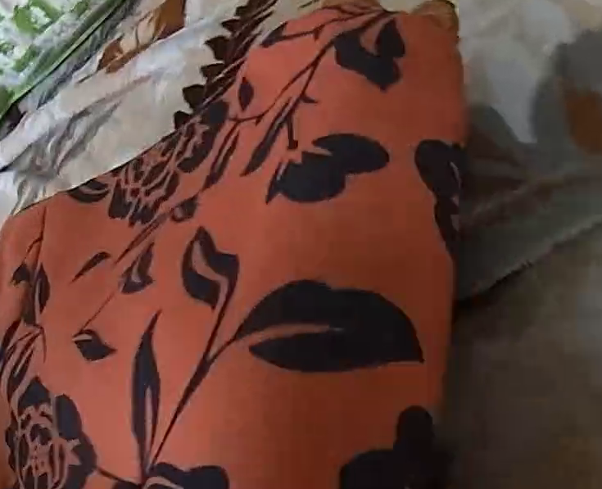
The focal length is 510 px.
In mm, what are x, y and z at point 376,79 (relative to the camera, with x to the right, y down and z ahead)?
(19, -42, 122)

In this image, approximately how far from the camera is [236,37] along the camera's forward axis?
0.932ft

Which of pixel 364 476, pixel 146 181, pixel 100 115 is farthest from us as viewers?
pixel 100 115

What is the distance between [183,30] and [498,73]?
24.1 centimetres

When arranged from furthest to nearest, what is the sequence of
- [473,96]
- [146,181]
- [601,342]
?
[146,181] → [473,96] → [601,342]

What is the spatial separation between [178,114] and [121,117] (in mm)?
77

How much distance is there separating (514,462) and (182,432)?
0.08 meters

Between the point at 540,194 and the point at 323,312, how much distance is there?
77 mm

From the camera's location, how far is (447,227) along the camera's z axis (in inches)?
4.18

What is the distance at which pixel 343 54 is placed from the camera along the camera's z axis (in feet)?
0.42

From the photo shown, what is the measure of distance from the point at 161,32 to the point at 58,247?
22.7 centimetres

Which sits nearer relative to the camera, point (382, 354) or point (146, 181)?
point (382, 354)

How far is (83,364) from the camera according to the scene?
5.49 inches

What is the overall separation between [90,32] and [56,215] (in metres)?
0.34

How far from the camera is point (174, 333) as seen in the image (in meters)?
0.12

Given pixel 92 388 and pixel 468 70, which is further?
pixel 468 70

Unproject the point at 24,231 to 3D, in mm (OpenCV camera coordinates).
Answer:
(-133, -12, 220)

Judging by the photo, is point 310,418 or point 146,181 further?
point 146,181

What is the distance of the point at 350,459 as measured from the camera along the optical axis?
8.0 centimetres

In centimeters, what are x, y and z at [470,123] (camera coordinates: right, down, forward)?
(5.7, -4.3, 16.1)

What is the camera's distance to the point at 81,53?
48.8 centimetres

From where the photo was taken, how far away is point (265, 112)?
0.466 ft

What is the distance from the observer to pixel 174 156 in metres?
0.18
